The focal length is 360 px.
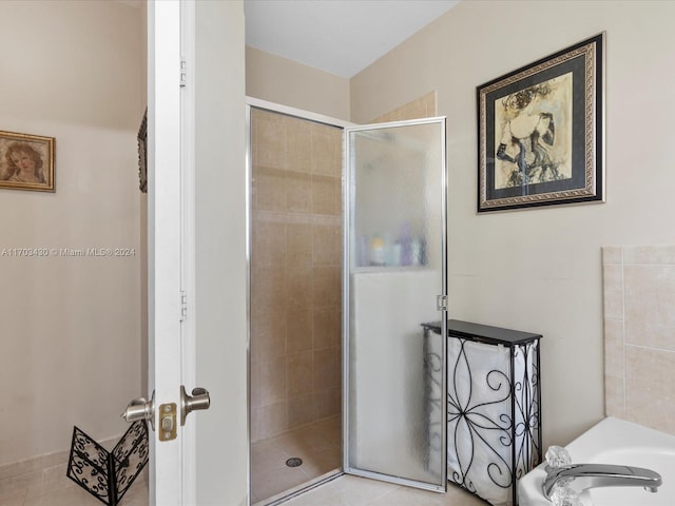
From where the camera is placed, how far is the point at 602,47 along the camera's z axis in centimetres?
145

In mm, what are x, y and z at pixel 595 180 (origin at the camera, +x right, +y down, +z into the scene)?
(1054, -295, 1472)

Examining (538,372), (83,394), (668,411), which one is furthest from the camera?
(83,394)

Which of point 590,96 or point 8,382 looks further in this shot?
point 8,382

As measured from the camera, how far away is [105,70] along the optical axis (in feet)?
7.04

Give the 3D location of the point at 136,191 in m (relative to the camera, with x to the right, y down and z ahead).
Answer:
(-1.23, -0.38, 2.21)

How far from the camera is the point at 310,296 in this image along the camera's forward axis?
8.59 feet

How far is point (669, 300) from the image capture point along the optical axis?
1.30 meters

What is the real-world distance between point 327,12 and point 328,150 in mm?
838

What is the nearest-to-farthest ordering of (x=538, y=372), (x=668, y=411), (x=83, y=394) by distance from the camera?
(x=668, y=411) < (x=538, y=372) < (x=83, y=394)

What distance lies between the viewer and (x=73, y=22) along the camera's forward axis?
2045mm

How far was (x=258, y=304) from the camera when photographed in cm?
239

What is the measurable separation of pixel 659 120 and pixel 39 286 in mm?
2933

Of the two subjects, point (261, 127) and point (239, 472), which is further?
point (261, 127)

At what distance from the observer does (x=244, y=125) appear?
1.55 metres

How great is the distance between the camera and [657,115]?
132cm

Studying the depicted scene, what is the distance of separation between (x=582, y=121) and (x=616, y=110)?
12 centimetres

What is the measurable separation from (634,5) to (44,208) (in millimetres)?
2871

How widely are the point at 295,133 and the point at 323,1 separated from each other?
2.55ft

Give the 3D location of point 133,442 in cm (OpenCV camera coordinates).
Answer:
(-100, 92, 176)

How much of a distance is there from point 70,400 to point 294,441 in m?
1.34

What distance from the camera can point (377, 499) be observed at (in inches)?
68.8
